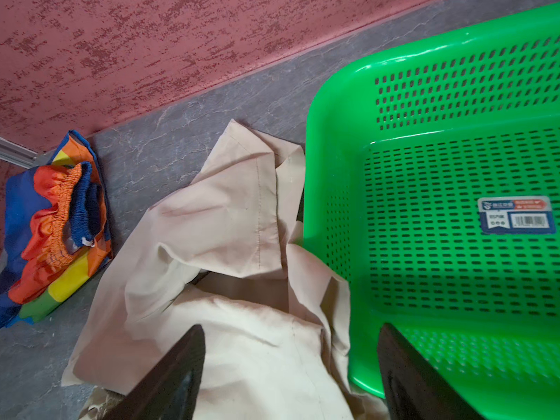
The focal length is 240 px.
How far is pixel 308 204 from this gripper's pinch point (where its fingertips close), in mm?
123

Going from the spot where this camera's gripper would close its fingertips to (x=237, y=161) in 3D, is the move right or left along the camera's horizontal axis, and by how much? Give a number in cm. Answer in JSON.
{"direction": "left", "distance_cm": 6.5}

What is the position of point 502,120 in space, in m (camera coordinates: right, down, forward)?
(0.240, -0.090, 0.244)

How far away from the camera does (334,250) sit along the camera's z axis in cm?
21.7

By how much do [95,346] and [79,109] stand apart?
0.485m

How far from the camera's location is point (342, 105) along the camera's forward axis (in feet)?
0.801

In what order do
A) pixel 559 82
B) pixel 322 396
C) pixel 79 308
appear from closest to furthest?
pixel 322 396 < pixel 559 82 < pixel 79 308

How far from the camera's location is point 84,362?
0.897ft

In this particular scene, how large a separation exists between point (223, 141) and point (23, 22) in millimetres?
337

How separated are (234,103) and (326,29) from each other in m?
0.192

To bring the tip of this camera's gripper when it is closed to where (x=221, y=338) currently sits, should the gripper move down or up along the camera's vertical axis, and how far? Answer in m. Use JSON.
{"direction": "down", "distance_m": 0.062}

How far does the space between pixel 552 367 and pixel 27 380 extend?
2.214 ft

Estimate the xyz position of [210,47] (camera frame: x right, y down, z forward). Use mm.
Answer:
(-119, -264, 406)

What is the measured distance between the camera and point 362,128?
0.275 metres

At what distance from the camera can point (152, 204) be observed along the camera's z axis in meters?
0.420

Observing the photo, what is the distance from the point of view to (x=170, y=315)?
0.264 metres

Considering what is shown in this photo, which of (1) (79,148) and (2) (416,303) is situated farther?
(1) (79,148)

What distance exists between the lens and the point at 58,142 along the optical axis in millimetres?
635

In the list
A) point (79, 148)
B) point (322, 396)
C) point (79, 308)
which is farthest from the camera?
point (79, 148)

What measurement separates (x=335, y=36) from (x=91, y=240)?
51.3 cm

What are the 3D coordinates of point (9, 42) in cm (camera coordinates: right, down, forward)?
(-43.7, -25.4, 39.0)

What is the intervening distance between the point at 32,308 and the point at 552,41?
0.728 meters

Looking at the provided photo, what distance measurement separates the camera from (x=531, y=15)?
17.6cm

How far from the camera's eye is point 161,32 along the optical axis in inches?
14.99

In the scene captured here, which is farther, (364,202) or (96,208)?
(96,208)

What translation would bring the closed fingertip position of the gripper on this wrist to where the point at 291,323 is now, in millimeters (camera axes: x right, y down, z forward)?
(7, 27, 75)
